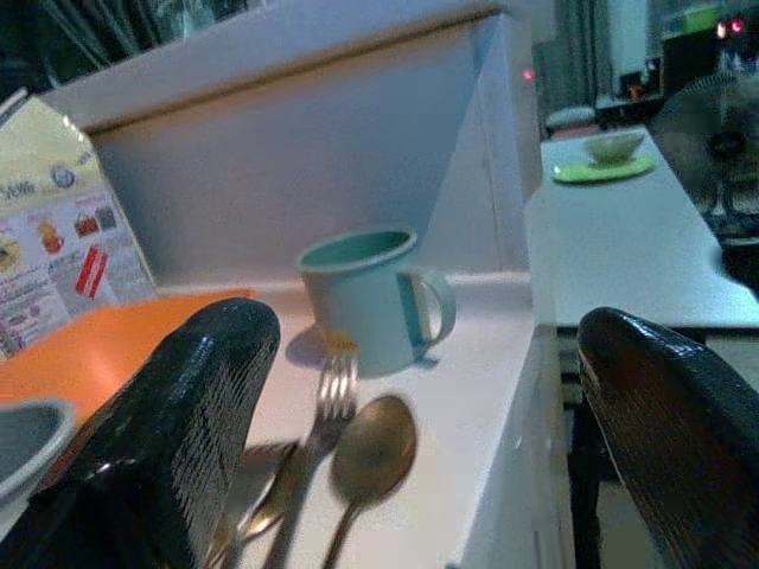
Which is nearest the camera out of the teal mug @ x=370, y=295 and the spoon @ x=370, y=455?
spoon
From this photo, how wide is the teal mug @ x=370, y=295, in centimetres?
7.1
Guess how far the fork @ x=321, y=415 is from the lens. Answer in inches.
11.2
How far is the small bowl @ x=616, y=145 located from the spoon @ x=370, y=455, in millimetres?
1070
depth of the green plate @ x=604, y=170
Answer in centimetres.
101.3
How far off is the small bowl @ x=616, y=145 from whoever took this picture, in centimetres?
108.0
